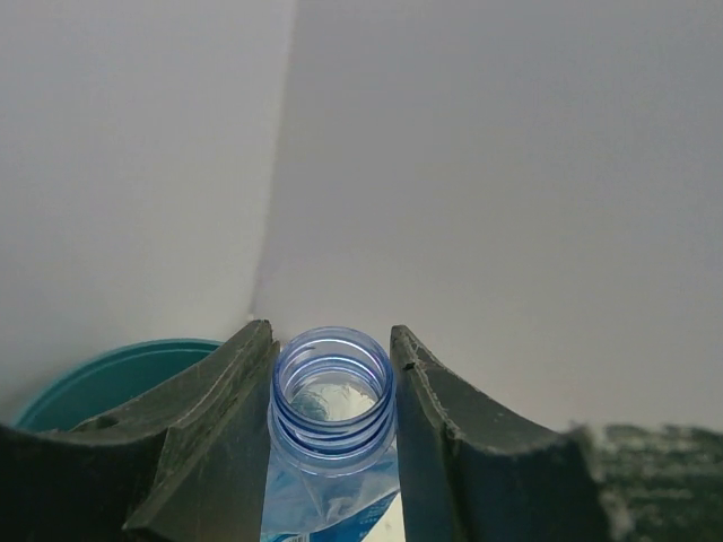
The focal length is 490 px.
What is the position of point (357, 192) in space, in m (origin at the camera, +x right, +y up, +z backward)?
(-0.006, 0.110, -0.688)

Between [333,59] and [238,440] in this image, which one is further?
[333,59]

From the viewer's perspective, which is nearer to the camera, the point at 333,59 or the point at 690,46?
the point at 690,46

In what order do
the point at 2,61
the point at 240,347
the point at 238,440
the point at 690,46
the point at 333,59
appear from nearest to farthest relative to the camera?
the point at 238,440 → the point at 240,347 → the point at 2,61 → the point at 690,46 → the point at 333,59

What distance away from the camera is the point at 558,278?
2.127 ft

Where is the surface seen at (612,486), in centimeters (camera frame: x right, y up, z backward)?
(1.6, -1.4, -3.1)

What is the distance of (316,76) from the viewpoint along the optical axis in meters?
0.63

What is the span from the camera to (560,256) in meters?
0.64

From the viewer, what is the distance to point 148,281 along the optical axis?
1.785 ft

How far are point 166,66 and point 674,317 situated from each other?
2.124 ft

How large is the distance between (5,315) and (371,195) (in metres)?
0.45

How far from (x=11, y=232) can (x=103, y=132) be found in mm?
108

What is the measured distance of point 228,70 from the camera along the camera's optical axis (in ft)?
1.77

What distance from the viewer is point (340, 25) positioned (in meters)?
0.59

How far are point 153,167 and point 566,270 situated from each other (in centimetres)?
51.0

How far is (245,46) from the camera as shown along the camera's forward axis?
1.816 ft

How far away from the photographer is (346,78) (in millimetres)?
622
